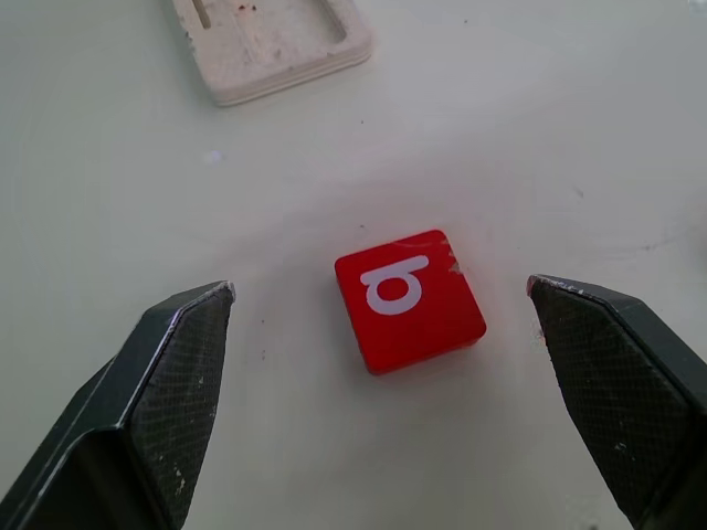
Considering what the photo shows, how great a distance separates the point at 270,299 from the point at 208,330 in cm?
3.7

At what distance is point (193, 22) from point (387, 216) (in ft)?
0.348

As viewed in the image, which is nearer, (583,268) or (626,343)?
(626,343)

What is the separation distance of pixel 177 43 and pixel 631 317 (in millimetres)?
171

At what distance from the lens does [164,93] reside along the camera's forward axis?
15.4 centimetres

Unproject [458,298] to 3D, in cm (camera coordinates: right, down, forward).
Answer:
(2.8, 0.9, 10.9)

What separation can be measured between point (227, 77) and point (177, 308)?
0.103m

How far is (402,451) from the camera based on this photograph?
0.100 metres

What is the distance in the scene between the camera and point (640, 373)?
0.064m

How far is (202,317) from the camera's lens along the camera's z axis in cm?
8.1

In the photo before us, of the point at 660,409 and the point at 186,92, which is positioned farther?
the point at 186,92

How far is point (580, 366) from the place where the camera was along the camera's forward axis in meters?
0.080

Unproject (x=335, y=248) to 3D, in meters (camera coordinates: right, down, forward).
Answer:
(-0.004, -0.004, 0.127)

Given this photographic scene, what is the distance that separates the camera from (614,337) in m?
0.070

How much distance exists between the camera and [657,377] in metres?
0.061

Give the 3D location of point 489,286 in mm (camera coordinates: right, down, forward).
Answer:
(39, 6, 118)

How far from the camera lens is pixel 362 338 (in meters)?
0.106

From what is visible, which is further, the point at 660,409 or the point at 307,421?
the point at 307,421

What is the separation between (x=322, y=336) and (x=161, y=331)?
0.173ft

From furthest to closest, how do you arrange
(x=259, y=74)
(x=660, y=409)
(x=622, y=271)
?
(x=259, y=74) → (x=622, y=271) → (x=660, y=409)

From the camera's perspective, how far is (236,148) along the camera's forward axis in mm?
143

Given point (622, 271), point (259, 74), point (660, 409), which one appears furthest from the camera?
point (259, 74)
